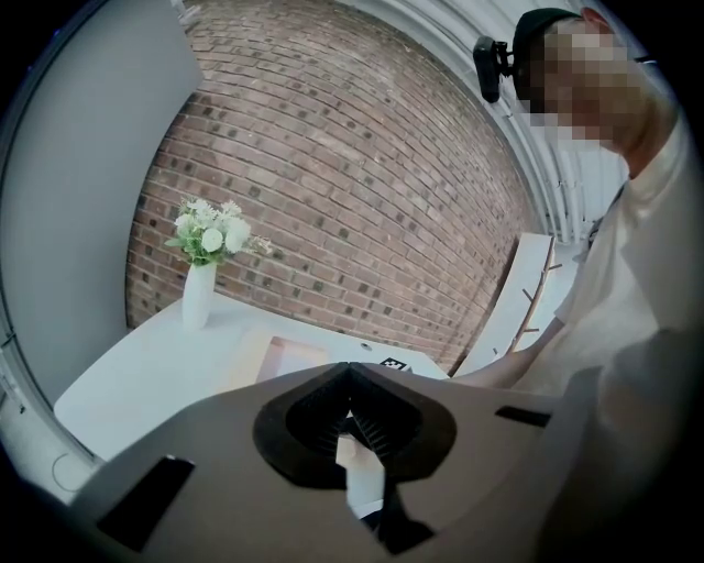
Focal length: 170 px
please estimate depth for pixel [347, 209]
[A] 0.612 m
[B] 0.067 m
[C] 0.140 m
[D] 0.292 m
[A] 0.612 m

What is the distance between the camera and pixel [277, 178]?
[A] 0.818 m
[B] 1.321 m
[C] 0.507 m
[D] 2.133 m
[C] 0.507 m

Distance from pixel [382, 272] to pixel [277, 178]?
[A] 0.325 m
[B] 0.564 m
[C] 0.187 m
[B] 0.564 m

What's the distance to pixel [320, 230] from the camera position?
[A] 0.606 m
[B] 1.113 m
[A] 0.606 m

